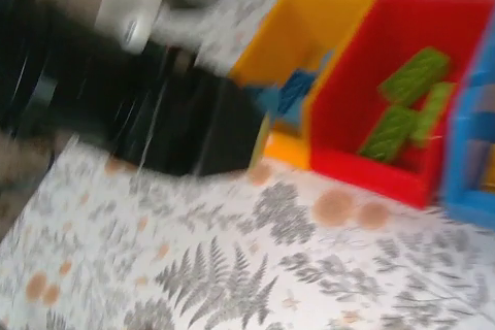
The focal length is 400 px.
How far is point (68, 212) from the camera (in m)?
0.589
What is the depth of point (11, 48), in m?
0.148
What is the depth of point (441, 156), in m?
0.318
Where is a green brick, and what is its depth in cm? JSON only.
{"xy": [426, 67], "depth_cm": 39.5}
